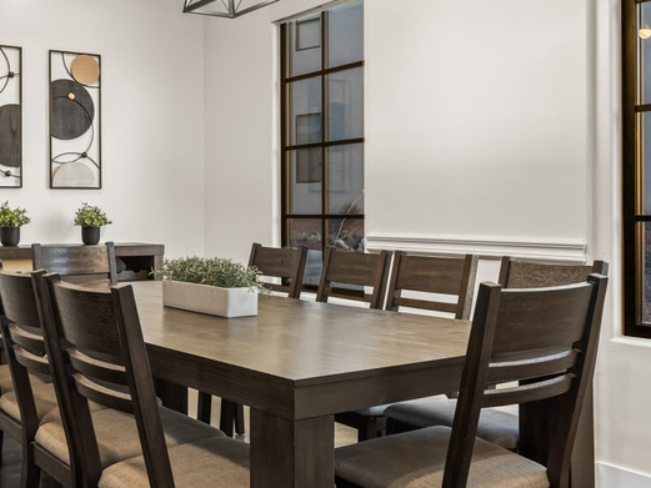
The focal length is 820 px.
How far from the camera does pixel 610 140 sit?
310 cm

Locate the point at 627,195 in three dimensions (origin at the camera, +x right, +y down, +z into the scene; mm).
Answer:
(1116, -183, 3122)

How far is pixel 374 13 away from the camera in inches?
164

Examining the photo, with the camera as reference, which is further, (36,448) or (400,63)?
(400,63)

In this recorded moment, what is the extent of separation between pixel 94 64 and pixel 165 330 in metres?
3.44

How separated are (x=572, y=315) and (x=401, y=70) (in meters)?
2.44

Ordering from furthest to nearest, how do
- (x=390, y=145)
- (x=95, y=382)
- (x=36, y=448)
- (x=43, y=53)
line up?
(x=43, y=53) > (x=390, y=145) > (x=36, y=448) > (x=95, y=382)

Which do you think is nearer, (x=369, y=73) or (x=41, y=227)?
(x=369, y=73)

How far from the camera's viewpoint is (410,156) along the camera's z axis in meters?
3.95

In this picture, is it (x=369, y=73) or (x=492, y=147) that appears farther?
(x=369, y=73)

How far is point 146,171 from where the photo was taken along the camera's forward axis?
5.41 metres

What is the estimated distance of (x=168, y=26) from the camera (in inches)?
216

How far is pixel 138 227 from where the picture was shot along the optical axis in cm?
538

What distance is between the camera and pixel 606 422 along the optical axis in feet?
10.4

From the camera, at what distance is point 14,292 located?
198cm

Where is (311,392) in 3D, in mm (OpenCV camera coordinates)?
(-27, 277, 1546)

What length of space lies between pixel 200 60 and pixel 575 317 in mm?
4375

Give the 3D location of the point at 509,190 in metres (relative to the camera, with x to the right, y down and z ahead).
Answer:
(0.76, -0.23, 3.46)

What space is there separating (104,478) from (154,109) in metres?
3.92

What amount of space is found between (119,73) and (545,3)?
2974 mm

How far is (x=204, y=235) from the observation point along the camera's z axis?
5697 mm

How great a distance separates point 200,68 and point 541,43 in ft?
9.72

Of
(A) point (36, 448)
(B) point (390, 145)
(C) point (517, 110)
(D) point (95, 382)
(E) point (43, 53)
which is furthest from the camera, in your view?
(E) point (43, 53)
